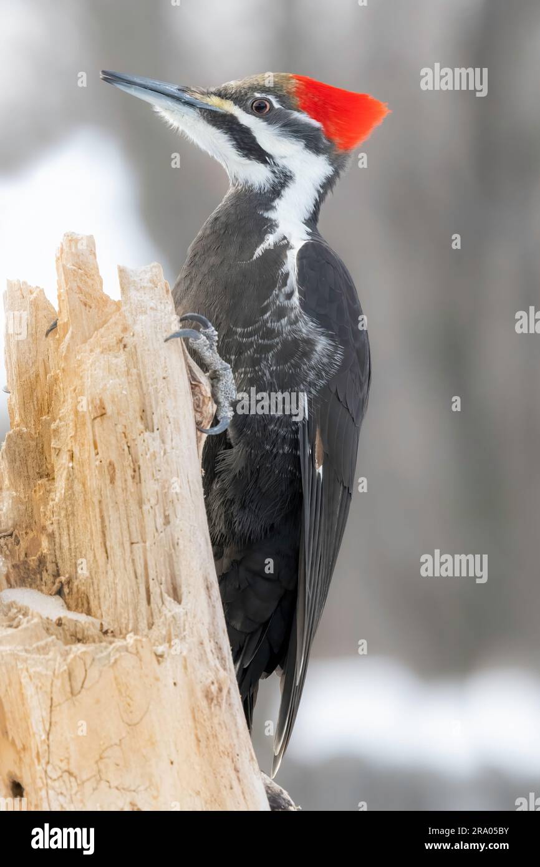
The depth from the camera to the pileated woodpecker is 610 millimeters.
